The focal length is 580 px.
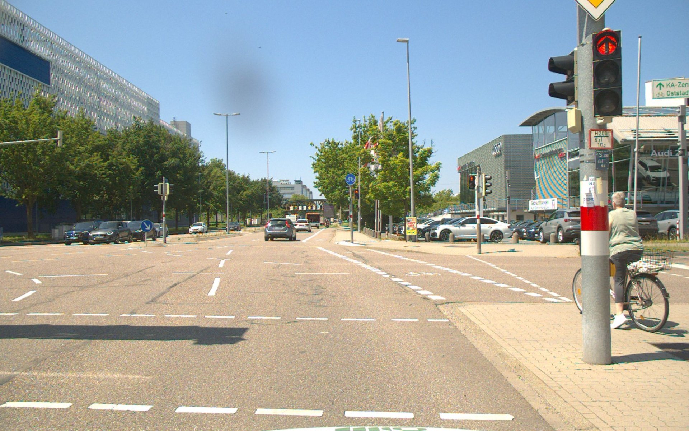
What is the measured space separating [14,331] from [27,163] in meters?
54.6

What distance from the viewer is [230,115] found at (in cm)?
5096

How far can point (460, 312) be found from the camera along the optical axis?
9.09m

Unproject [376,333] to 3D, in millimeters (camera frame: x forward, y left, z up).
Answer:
(7508, -338, -1502)

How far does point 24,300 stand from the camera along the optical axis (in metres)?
10.2

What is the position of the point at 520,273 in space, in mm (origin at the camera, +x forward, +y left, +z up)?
(14700, -4329, -1486)

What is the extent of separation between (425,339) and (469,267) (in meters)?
9.62

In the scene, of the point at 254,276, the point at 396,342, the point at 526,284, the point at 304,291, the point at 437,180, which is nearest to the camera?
the point at 396,342

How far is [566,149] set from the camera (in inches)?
2158

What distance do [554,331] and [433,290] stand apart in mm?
4096

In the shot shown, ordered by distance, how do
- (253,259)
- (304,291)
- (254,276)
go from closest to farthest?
(304,291), (254,276), (253,259)

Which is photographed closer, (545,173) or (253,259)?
(253,259)

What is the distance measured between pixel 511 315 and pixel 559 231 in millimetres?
21091

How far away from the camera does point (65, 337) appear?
6.96 m

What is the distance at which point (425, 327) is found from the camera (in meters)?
7.91

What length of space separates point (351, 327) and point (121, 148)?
75.3 m

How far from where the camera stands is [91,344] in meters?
6.61

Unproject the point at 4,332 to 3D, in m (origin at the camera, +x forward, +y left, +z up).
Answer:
(7.31, 4.36, -1.45)

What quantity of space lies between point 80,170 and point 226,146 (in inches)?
559

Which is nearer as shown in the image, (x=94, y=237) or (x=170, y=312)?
(x=170, y=312)

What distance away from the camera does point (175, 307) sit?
30.3 feet

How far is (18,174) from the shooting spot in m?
54.7

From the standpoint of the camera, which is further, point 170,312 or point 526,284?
point 526,284
